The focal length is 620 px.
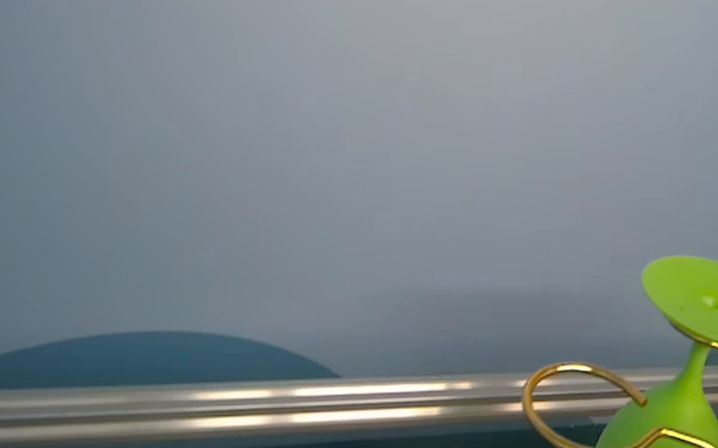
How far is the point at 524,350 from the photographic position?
60.2 cm

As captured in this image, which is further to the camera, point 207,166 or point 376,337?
point 376,337

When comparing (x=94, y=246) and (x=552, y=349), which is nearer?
(x=94, y=246)

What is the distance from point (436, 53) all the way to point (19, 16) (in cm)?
27.5

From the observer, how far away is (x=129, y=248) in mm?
523

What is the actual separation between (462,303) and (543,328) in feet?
0.300

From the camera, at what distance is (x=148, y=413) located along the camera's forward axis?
535mm

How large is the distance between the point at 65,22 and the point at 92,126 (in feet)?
0.224

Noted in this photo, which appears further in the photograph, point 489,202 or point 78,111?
point 489,202

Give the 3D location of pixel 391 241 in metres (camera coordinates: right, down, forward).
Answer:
(0.032, 0.015, 0.536)

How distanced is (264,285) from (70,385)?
6.77 inches

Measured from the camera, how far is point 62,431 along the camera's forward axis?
1.730 ft

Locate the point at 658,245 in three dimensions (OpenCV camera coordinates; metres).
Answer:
(0.294, 0.023, 0.562)

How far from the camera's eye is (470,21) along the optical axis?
45.8cm

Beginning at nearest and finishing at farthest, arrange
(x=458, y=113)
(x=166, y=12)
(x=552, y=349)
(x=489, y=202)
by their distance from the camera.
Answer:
(x=166, y=12) → (x=458, y=113) → (x=489, y=202) → (x=552, y=349)

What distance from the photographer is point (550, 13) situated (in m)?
0.458

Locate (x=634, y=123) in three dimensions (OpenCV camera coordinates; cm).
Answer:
(24.3, -8.0, 50.3)

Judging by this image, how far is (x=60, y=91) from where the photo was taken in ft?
1.531

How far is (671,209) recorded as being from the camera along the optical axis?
1.789ft

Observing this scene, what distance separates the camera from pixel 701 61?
482 millimetres

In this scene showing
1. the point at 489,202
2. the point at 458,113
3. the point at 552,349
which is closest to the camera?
the point at 458,113

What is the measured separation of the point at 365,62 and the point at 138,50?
15.4 centimetres

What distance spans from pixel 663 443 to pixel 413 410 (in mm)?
280
